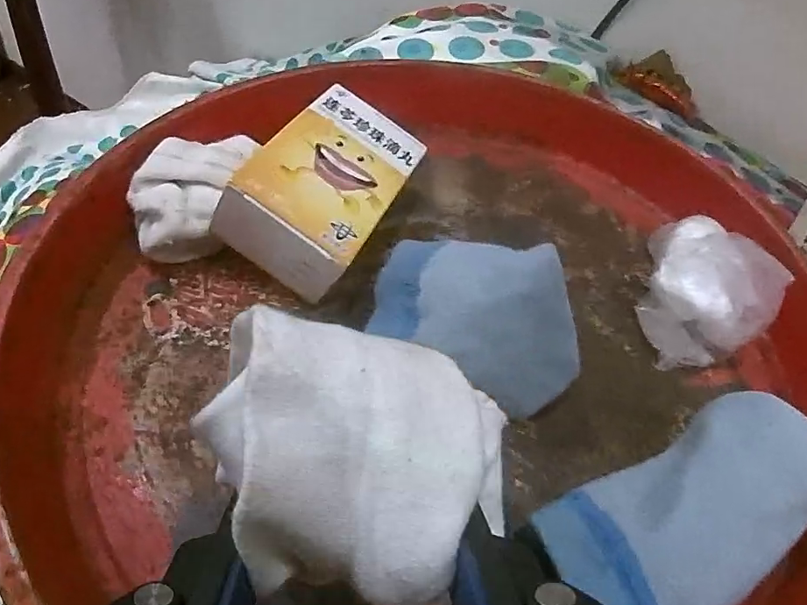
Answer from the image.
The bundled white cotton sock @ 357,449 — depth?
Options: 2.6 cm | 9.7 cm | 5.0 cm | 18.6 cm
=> 9.7 cm
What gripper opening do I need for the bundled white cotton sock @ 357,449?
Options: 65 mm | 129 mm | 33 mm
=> 65 mm
